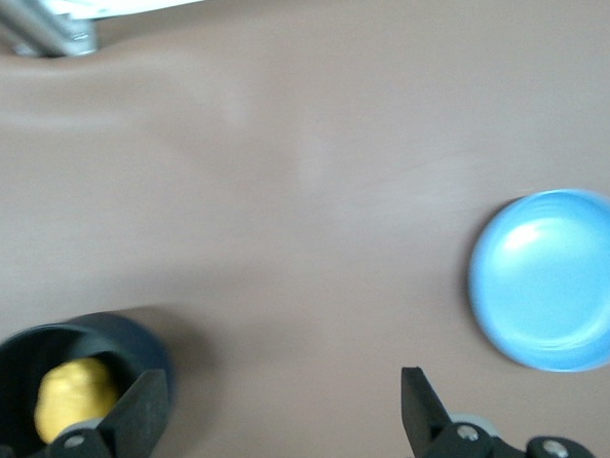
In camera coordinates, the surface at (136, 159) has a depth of 438 millimetres.
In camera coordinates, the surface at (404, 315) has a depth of 442 millimetres.
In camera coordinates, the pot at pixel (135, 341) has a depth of 383 millimetres.
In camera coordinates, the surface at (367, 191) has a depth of 444 millimetres.
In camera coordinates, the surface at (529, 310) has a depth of 438 millimetres.
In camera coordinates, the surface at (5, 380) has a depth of 384 millimetres.
